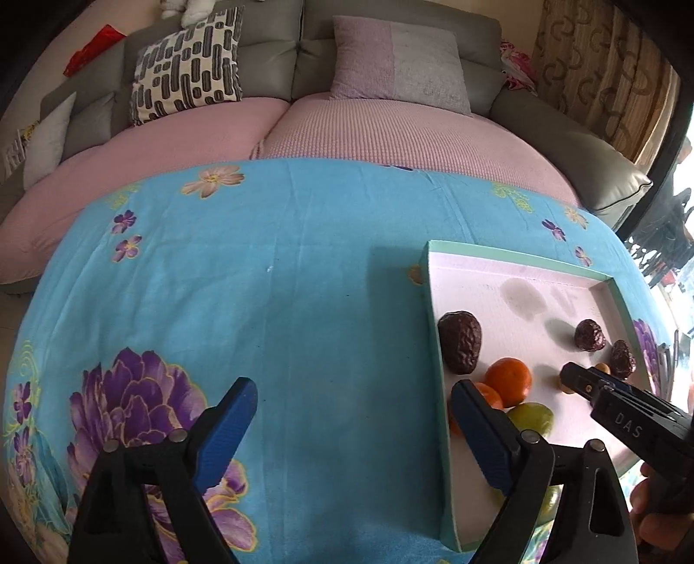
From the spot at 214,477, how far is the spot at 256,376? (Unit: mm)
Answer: roughly 113 mm
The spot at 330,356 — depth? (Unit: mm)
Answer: roughly 185 mm
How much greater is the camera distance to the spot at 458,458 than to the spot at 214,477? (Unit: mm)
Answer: roughly 87 mm
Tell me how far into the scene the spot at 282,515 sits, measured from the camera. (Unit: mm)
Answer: roughly 123 mm
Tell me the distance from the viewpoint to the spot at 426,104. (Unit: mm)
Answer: roughly 563 mm
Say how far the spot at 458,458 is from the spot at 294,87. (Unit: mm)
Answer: roughly 1023 mm
